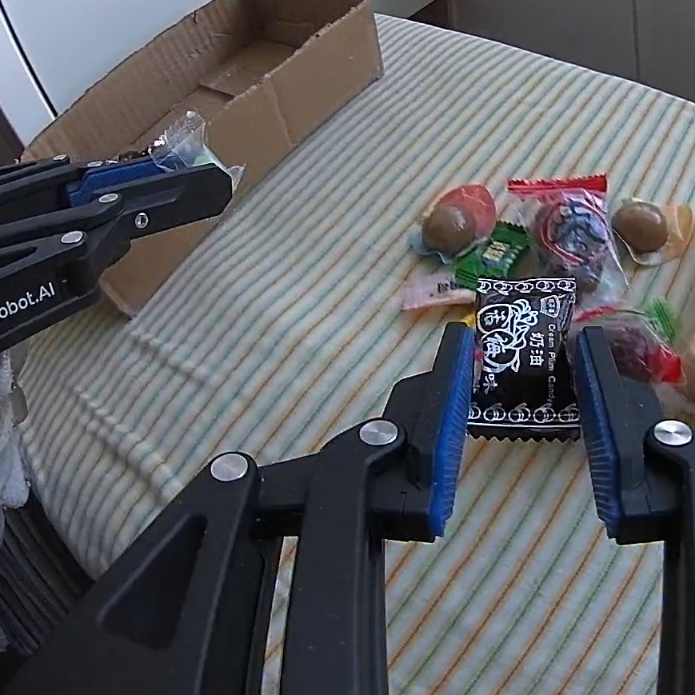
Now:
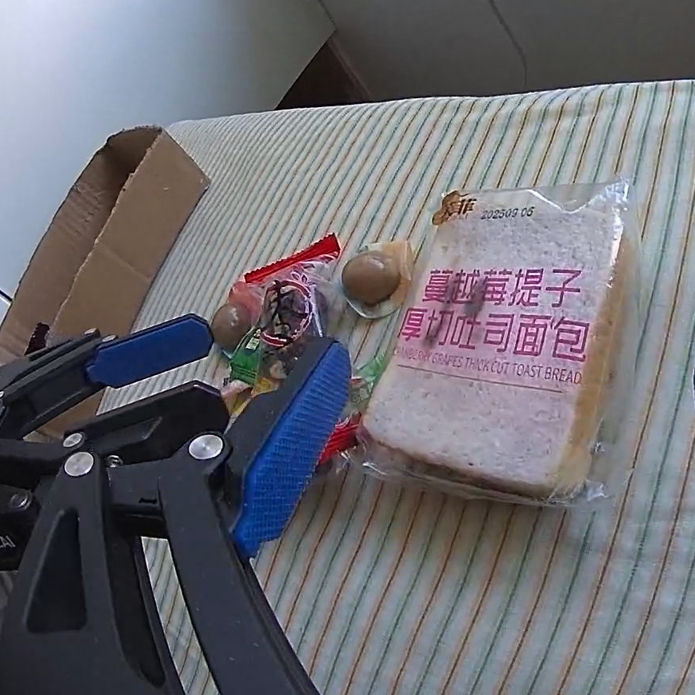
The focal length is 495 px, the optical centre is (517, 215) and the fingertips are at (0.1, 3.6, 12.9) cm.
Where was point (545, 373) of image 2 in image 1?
out of view
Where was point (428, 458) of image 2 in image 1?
out of view
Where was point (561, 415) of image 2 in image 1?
out of view
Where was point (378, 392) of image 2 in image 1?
out of view
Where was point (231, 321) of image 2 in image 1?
[456, 224]
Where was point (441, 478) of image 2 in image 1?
out of view
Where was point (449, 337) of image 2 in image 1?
out of view
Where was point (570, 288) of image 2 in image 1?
out of view
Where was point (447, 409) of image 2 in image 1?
out of view
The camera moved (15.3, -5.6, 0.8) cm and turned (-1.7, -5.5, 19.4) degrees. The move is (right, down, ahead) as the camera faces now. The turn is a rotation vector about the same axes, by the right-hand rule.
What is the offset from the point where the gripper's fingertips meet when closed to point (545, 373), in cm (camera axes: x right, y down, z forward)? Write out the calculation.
Match in image 1: out of view, so can't triangulate
Depth by eye ≈ 13.9 cm
Right of the camera ≈ 0.8 cm
Down from the camera ≈ 4.6 cm
Offset = (right, down, depth) − fingertips = (0.8, 4.6, 13.9) − (0.1, 3.6, 12.9) = (0.7, 1.0, 1.0) cm
Between the fingers? maybe
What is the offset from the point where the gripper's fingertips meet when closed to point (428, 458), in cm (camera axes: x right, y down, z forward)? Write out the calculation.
Match in image 1: out of view, so can't triangulate
Depth by eye ≈ 14.5 cm
Right of the camera ≈ -2.9 cm
Down from the camera ≈ 7.9 cm
Offset = (right, down, depth) − fingertips = (-2.9, 7.9, 14.5) − (0.1, 3.6, 12.9) = (-3.0, 4.3, 1.6) cm
Between the fingers? no
